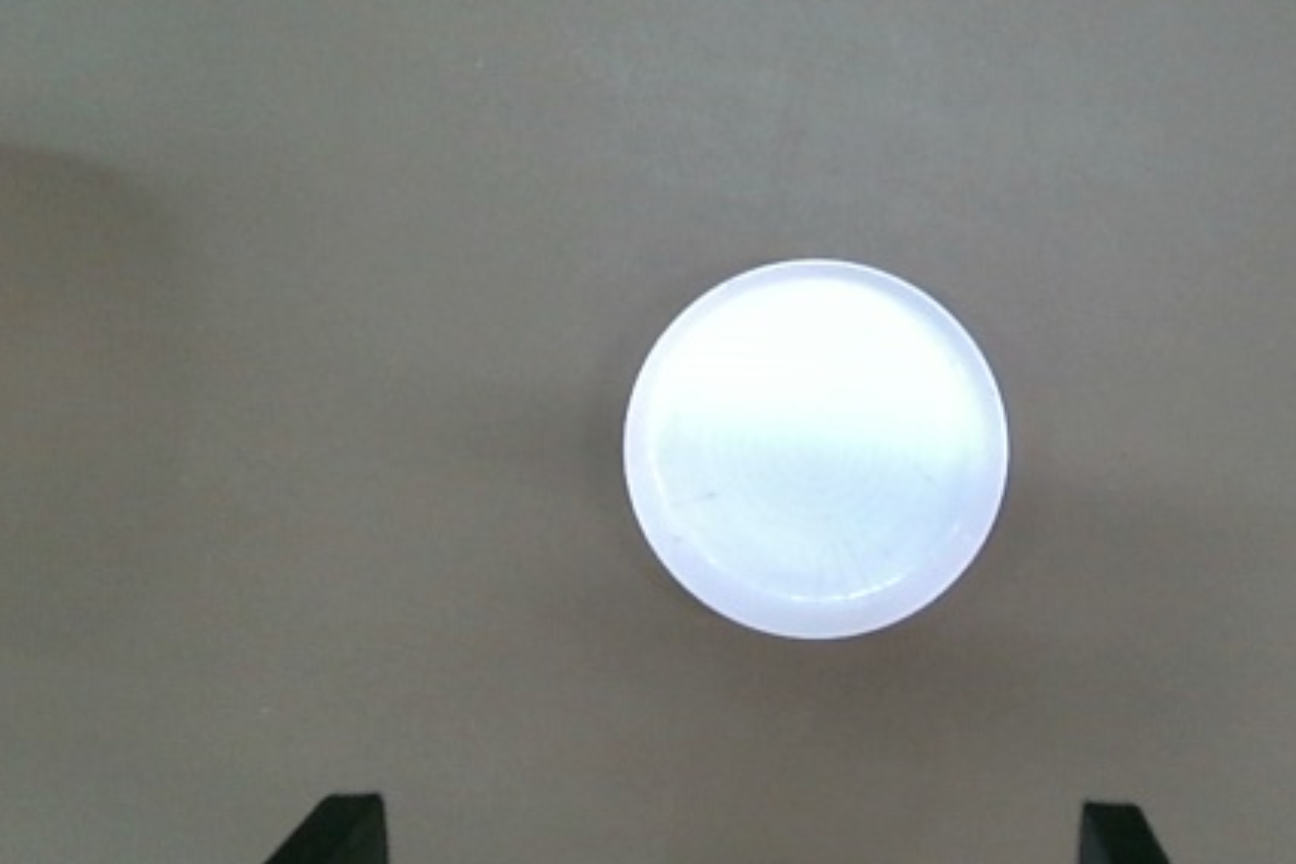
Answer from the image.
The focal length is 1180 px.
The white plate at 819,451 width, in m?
Probably around 0.184 m.
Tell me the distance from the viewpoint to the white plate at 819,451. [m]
The depth is 0.582 m.
